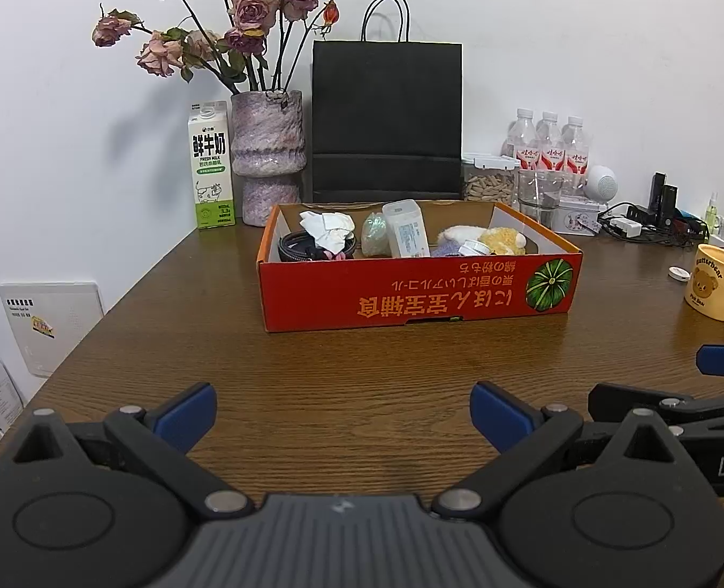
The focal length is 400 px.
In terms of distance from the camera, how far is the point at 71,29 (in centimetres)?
57.3

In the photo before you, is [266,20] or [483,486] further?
[266,20]

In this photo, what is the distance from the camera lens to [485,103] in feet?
2.318

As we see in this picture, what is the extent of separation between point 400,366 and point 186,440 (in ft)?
0.749

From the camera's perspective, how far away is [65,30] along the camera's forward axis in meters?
0.571

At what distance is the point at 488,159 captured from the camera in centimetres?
66.9

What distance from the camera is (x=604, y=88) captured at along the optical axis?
679 millimetres

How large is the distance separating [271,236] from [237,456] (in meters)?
0.249

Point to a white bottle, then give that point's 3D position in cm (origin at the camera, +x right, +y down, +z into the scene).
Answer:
(405, 235), at (4.8, -6.4, 43.3)

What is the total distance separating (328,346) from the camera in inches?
13.80

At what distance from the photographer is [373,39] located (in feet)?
2.131

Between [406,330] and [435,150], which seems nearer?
[406,330]

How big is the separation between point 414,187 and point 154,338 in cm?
48.8

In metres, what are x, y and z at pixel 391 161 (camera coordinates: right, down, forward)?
(0.052, -0.223, 0.650)

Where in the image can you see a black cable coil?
[297,248]

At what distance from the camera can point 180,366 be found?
31.7 cm

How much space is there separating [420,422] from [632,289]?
0.395 meters

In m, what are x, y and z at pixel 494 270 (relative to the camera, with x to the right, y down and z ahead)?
(0.126, -0.022, 0.365)

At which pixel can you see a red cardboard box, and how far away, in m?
(418, 298), 0.368 m

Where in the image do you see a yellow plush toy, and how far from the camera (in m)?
[503, 240], 0.458 m

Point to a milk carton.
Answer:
(210, 164)

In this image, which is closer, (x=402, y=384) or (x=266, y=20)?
(x=402, y=384)

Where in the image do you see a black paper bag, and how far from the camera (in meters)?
(387, 122), 0.623 meters
